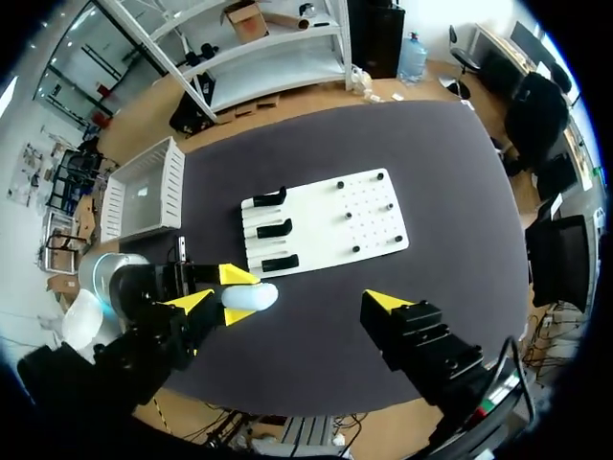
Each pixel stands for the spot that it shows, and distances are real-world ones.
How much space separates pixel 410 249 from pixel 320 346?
0.782ft

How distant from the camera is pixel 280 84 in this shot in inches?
49.05

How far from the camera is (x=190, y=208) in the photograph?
1.435 feet

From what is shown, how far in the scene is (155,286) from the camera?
18.1cm

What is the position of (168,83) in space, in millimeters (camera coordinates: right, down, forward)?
(-1806, -1995, 1947)

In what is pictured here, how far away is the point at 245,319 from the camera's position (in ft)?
1.160

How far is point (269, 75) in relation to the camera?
4.249 ft

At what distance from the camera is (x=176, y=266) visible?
19.8 centimetres

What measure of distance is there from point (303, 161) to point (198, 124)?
1.476m

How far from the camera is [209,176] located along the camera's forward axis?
445 mm

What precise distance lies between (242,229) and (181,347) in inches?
13.40

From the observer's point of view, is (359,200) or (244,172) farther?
(244,172)

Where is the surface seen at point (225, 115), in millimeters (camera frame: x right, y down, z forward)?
(-565, -885, 1425)

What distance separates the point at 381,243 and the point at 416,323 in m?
0.287

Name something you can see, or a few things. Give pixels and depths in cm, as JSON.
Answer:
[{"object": "case", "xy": [251, 298], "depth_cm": 17.1}]

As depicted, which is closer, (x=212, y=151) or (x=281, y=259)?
(x=281, y=259)

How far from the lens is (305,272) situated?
352mm
